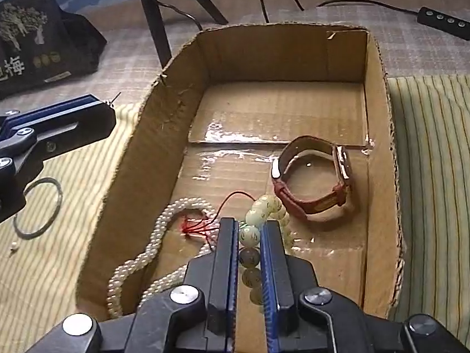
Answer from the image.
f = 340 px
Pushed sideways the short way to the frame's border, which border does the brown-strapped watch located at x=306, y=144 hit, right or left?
Right.

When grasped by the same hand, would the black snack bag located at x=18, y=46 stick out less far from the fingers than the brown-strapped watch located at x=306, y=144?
No.

